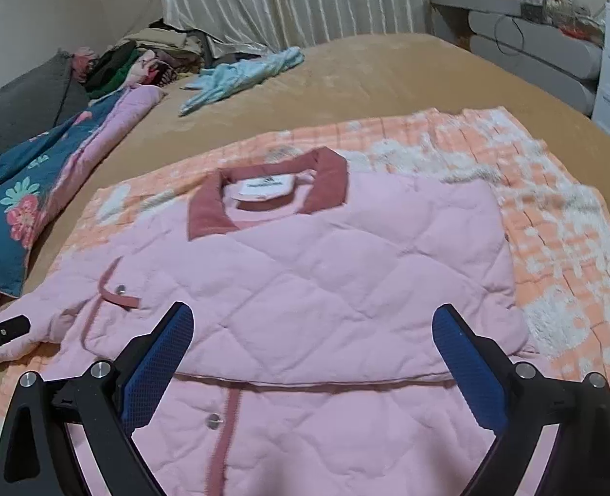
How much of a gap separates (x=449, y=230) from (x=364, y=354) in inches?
5.37

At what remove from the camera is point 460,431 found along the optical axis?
0.526 ft

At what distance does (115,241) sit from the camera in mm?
423

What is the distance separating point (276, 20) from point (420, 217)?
8.125 feet

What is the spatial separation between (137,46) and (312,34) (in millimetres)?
1417

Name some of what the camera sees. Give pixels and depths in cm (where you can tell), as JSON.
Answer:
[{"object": "pink quilted jacket", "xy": [315, 294], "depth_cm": 24.2}, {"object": "orange checked blanket", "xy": [583, 246]}, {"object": "dusty-red collar", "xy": [329, 180], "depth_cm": 37.1}, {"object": "light-blue garment", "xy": [242, 75], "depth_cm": 89.6}]

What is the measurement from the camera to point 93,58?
1353mm

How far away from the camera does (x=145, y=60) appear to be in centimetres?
145.9

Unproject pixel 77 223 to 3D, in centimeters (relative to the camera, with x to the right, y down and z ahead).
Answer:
(-55.0, -4.7, 56.7)

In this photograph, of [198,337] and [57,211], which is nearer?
[198,337]

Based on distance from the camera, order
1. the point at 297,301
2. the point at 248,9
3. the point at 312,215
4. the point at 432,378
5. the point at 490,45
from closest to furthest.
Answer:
the point at 432,378 → the point at 297,301 → the point at 312,215 → the point at 490,45 → the point at 248,9

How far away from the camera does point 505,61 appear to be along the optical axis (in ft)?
3.881

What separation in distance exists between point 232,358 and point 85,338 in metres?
0.192

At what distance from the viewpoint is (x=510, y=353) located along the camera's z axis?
0.180 m

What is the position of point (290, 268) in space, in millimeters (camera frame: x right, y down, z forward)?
(-13, 19, 267)

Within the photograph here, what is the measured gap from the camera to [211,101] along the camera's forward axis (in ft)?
2.900

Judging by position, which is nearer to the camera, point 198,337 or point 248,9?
point 198,337

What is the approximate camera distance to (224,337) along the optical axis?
231 mm
